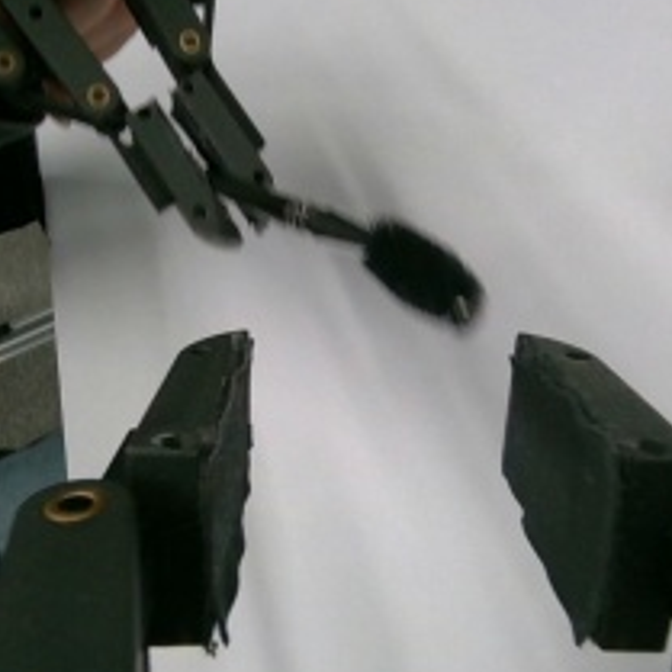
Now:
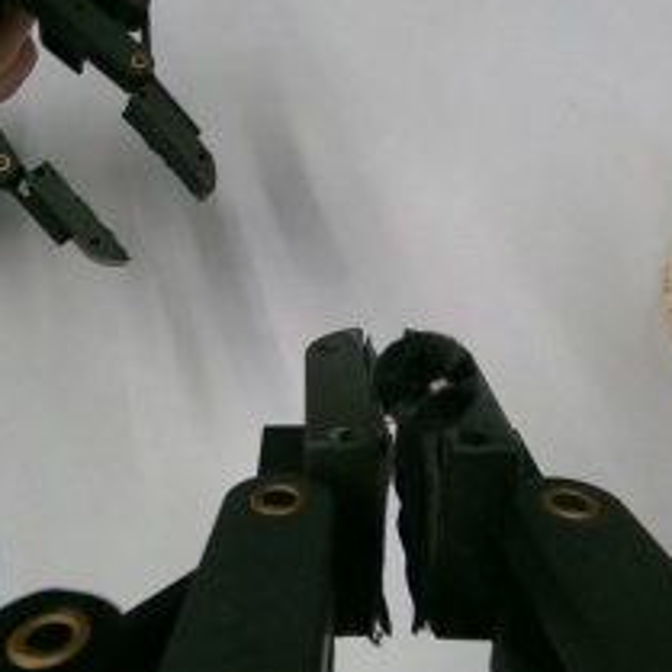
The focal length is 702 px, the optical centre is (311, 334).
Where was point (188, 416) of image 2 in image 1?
[280, 380]
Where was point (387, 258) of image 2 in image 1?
[486, 203]
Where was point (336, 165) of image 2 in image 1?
[419, 127]
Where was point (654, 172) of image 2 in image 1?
out of view
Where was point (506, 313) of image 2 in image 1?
[631, 238]
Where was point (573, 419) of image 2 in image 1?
out of view
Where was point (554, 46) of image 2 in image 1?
out of view
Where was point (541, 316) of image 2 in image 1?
out of view
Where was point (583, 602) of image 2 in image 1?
on the gripper
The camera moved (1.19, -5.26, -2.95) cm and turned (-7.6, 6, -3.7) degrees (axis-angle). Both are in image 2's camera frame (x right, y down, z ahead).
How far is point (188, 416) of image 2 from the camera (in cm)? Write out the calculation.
In image 1: (280, 380)
Lens distortion: small
Without the rotation = (280, 380) rotated by (7.6, -6, 3.7) degrees = (206, 282)
Shift in y = 282 - 416 = -134 px
Pixels from centre = 282 - 334 = -52 px
Depth = (focal length * move down - pixels from centre * move ahead) / shift = (702 * (-5.26) - (-52) * (-2.95)) / (-134) = (-3692.52 - 153.4) / (-134) = -3845.92 / (-134) = 28.7 cm
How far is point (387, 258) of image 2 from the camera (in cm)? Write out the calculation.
In image 1: (486, 203)
Lens distortion: small
Without the rotation = (486, 203) rotated by (7.6, -6, 3.7) degrees = (425, 117)
Shift in y = 117 - 258 = -141 px
Pixels from centre = 117 - 334 = -217 px
Depth = (focal length * move down - pixels from centre * move ahead) / shift = (702 * (-5.26) - (-217) * (-2.95)) / (-141) = (-3692.52 - 640.15) / (-141) = -4332.67 / (-141) = 30.7 cm
